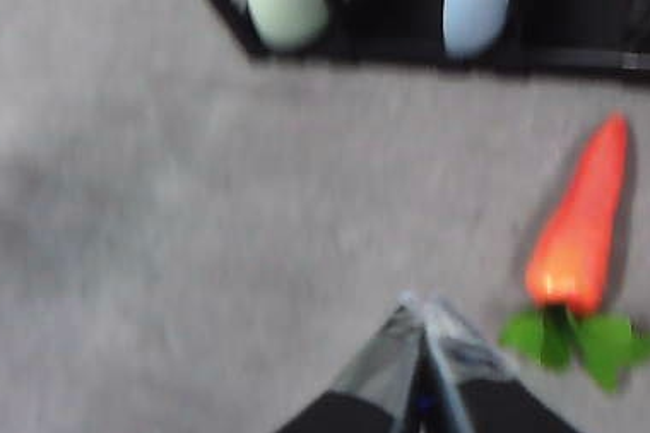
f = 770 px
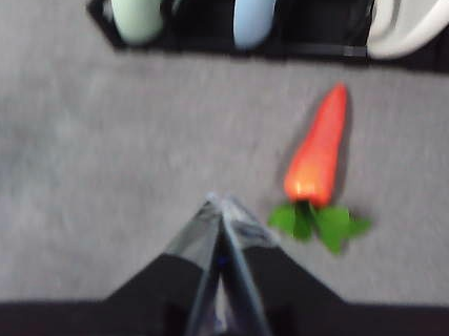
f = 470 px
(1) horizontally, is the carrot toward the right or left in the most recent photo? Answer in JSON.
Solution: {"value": "right"}
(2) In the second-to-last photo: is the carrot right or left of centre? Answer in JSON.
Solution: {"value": "right"}
